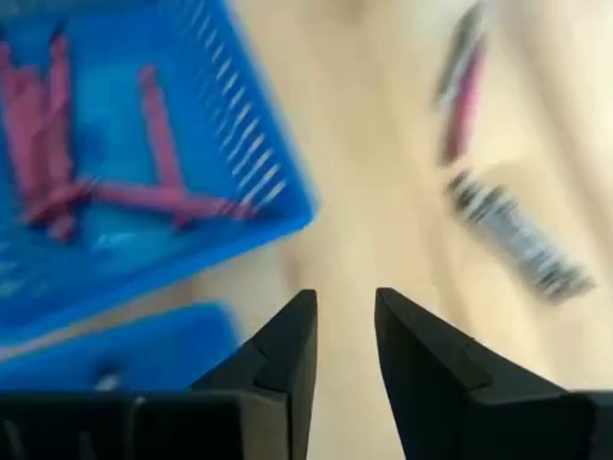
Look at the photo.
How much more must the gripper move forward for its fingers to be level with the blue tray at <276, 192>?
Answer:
Something like 7 centimeters.
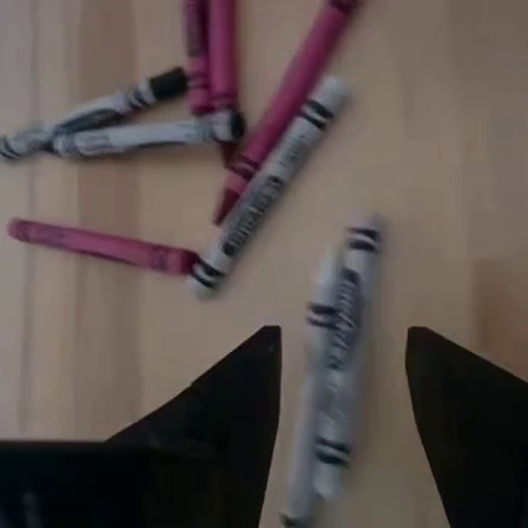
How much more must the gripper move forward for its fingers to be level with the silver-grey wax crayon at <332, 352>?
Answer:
Something like 2 centimeters.
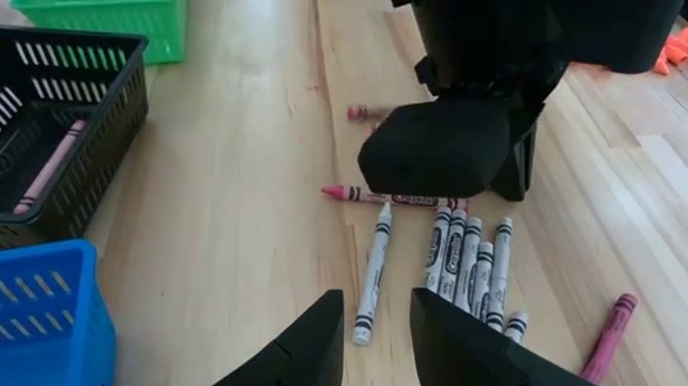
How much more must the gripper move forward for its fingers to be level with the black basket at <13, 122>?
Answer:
Something like 20 centimeters.
